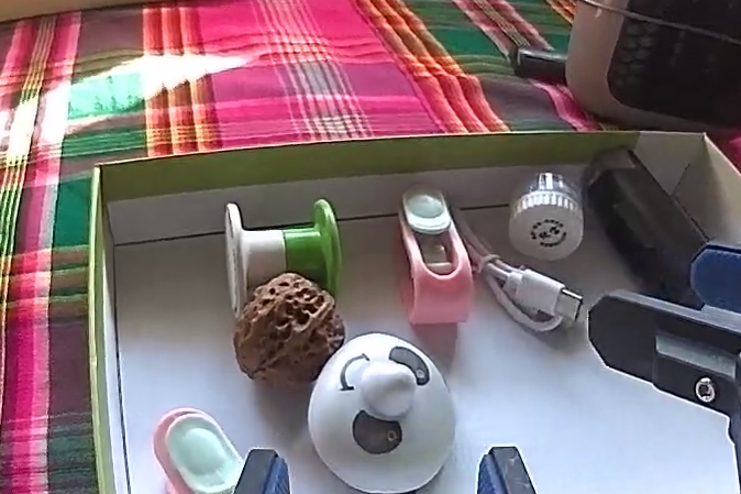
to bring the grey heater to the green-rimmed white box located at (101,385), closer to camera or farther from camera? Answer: closer
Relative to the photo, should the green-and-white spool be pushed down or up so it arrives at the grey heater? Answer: up
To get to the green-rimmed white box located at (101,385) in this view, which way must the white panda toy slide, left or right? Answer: left
